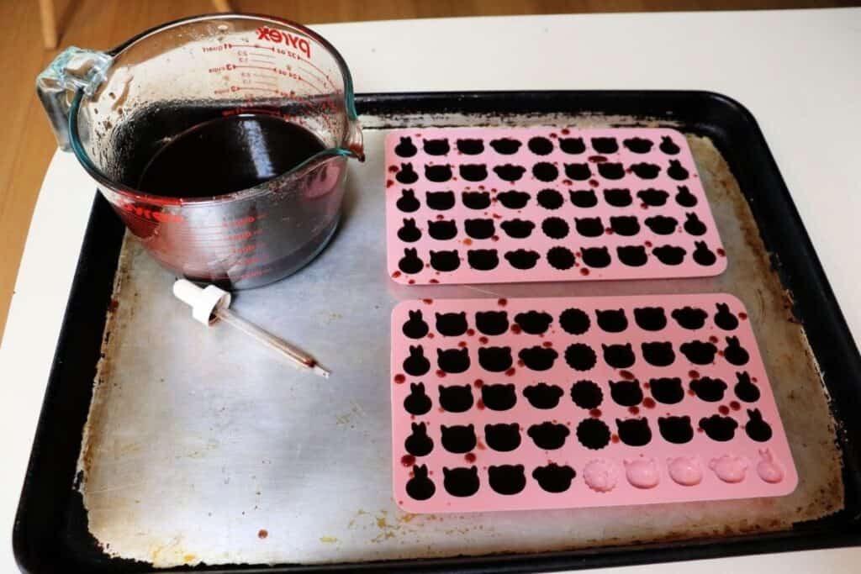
I'm about to grab the glass measuring cup @ (198, 102). How wide is it? Tell me briefly. Somewhere near 16.1 cm.
Judging by the image, how wide do you think the measuring cup handle is? Tell me briefly. Approximately 3.1 cm.
Longest visible extent of the pink silicone mold @ (581, 403)? Tell me briefly. It measures roughly 22.0 cm.
Give me the longest visible dimension of the plastic dropper. Tell me briefly. It measures roughly 10.7 cm.
